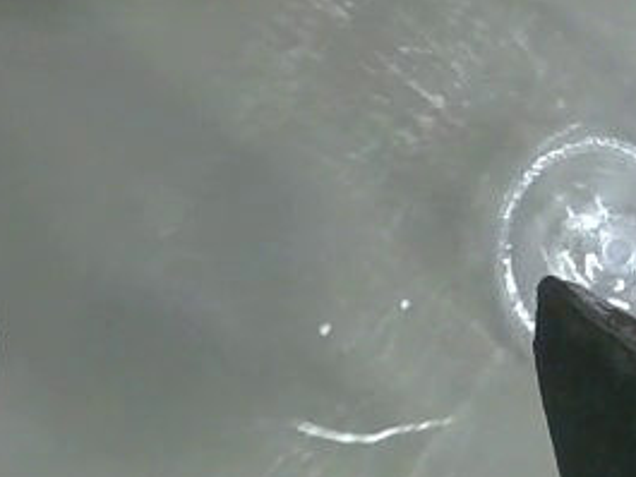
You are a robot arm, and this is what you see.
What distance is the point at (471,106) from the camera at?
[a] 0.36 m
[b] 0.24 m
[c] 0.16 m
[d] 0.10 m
[b]
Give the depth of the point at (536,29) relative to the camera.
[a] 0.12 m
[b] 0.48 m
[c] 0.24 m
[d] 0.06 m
[c]
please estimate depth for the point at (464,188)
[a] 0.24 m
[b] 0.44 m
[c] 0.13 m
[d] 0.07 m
[a]
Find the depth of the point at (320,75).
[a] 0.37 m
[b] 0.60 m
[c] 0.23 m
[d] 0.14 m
[c]
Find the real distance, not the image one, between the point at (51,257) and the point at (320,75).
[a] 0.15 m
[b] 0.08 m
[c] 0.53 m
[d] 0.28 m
[b]
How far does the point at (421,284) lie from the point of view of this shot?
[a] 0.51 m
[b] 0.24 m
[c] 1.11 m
[b]
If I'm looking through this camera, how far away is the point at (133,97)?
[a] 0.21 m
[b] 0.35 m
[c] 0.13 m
[a]
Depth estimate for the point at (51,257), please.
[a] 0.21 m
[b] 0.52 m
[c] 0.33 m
[a]
